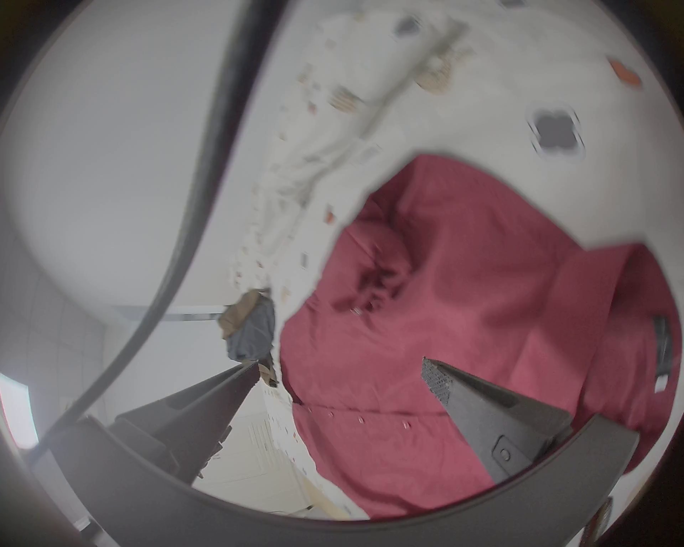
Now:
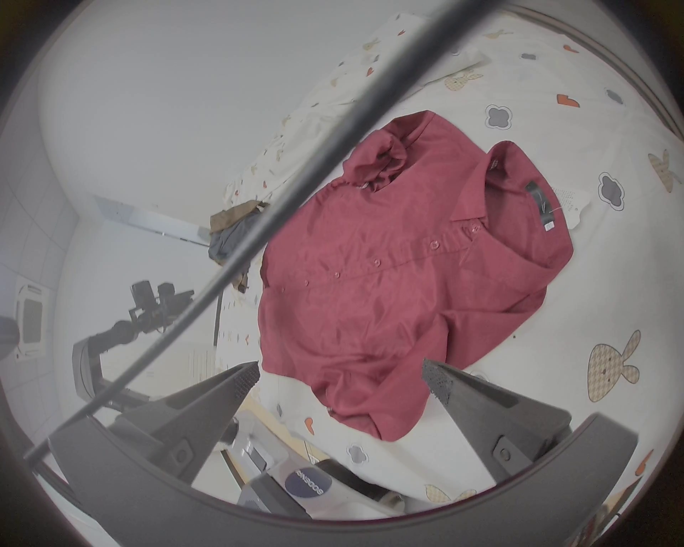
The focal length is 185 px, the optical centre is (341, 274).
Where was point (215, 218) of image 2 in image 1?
[222, 322]
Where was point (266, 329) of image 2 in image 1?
[309, 440]
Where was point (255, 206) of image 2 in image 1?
[258, 294]
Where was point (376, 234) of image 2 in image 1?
[396, 385]
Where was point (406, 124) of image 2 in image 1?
[389, 191]
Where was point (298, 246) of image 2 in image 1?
[310, 361]
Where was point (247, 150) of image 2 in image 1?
[233, 229]
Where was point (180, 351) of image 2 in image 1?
[238, 427]
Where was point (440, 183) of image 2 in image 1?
[486, 319]
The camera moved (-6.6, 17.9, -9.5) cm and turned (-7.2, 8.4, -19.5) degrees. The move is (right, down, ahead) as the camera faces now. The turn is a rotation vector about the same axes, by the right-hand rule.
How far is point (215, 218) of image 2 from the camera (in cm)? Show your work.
Same point in image 1: (222, 322)
Lens distortion: too large to triangulate
Depth ≈ 72.2 cm
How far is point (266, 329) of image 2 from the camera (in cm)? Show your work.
Same point in image 1: (309, 440)
Lens distortion: too large to triangulate
Depth ≈ 52.3 cm
